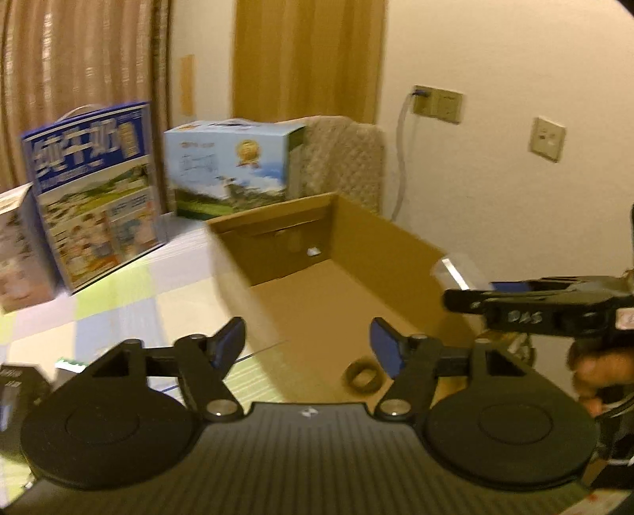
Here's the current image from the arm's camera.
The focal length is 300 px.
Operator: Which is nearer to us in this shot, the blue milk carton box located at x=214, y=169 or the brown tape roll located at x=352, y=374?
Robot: The brown tape roll
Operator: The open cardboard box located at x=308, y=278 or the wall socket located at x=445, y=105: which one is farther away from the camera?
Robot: The wall socket
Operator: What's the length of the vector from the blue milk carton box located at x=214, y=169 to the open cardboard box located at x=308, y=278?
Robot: 286mm
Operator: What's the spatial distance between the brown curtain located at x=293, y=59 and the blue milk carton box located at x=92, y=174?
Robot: 554mm
